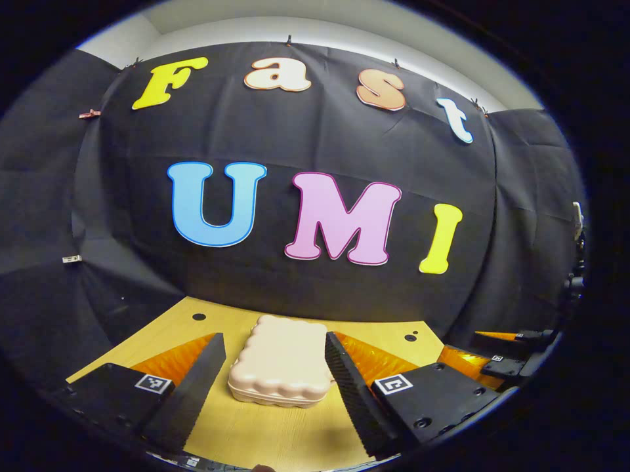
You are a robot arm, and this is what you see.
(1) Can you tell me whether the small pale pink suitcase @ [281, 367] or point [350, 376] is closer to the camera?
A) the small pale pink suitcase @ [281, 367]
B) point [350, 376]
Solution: B
